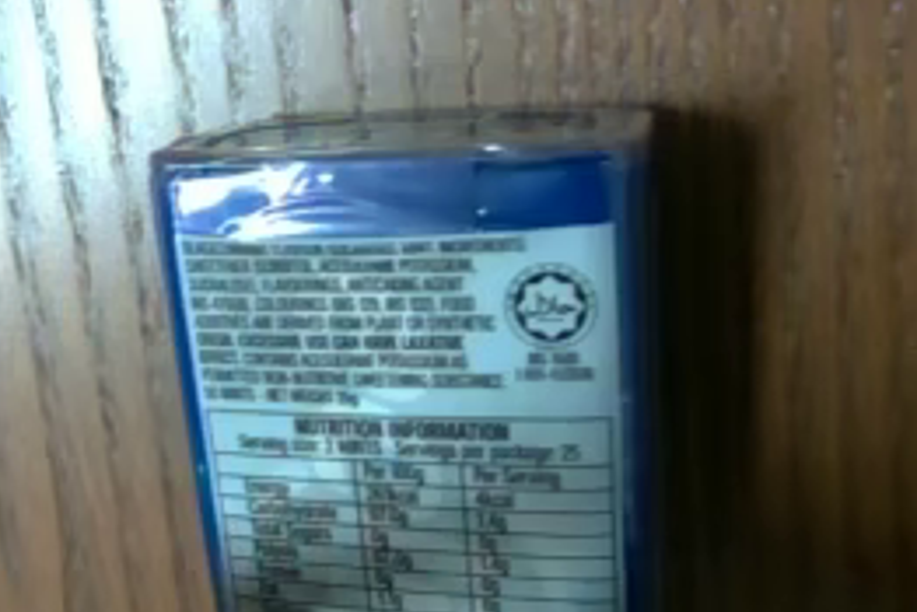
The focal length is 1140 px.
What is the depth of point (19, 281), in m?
0.12
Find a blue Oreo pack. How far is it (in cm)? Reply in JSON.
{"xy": [404, 250], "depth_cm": 8.4}
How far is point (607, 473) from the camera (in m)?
0.09
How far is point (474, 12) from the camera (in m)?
0.10
